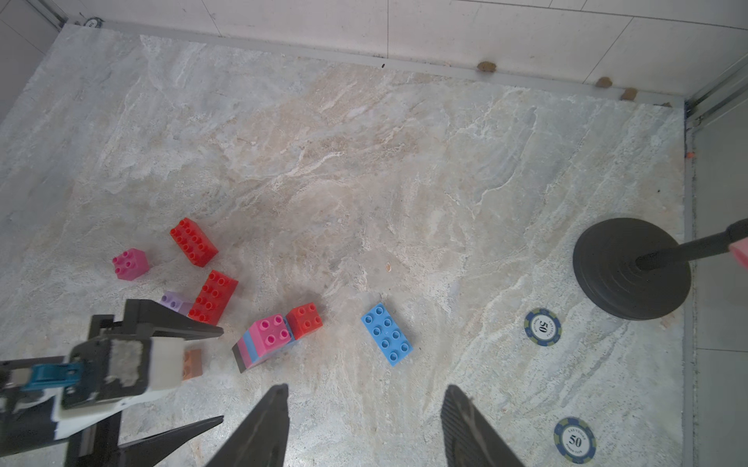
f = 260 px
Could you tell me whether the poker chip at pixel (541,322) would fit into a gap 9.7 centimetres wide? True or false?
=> true
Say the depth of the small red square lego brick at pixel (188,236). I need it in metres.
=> 0.376 metres.
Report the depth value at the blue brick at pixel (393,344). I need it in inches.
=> The camera is 12.1 inches from the blue brick at pixel (393,344).
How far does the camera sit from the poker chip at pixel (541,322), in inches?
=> Somewhere near 12.3 inches.
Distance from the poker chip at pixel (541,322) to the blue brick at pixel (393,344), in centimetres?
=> The distance is about 18.0 centimetres.
